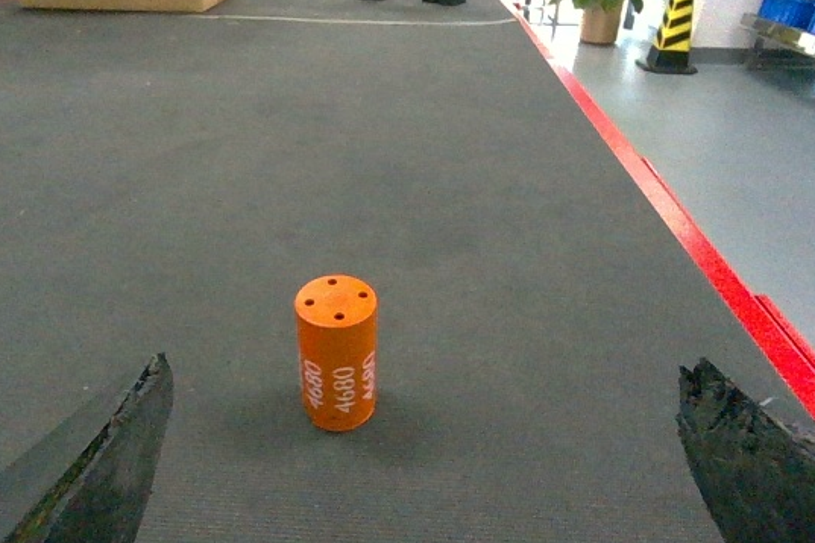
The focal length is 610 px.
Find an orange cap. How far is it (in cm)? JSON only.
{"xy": [336, 354], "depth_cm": 31.6}
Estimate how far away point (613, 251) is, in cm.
52.0
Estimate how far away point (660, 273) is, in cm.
48.9
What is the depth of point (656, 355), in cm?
40.5
